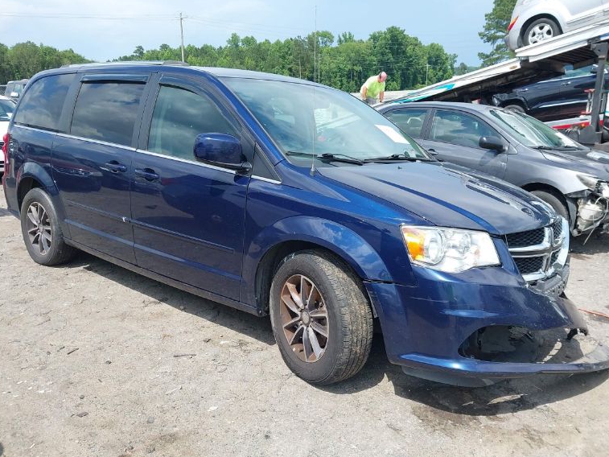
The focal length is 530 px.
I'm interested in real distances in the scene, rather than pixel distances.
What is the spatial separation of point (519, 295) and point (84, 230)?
352 cm

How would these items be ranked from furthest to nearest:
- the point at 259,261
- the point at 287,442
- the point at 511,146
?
the point at 511,146, the point at 259,261, the point at 287,442

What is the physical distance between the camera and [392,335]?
2747mm

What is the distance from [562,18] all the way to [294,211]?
36.6 ft

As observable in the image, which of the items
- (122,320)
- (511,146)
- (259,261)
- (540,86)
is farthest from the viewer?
(540,86)

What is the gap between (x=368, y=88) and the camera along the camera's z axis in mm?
11442

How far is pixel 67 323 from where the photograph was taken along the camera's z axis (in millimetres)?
3981

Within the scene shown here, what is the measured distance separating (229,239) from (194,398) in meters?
0.98

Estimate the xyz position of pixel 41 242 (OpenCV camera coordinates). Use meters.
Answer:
(-2.58, 0.14, 5.22)

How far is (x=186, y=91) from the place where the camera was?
3780 millimetres

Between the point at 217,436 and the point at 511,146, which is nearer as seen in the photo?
the point at 217,436

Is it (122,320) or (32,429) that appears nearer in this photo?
(32,429)

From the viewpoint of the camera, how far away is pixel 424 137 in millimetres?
7110

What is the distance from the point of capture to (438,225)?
2677mm

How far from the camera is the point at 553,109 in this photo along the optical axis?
9.48m

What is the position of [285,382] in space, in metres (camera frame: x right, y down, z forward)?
(-0.12, 0.92, 3.18)

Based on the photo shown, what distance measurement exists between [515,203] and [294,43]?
164 inches

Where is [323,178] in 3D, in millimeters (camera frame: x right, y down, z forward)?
(108, -292, 3086)

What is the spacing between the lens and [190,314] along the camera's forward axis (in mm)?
4145

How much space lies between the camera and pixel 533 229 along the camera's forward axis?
9.68 ft

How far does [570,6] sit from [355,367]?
1150 cm

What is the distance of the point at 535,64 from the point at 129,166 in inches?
312

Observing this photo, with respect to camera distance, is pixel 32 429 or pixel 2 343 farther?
pixel 2 343
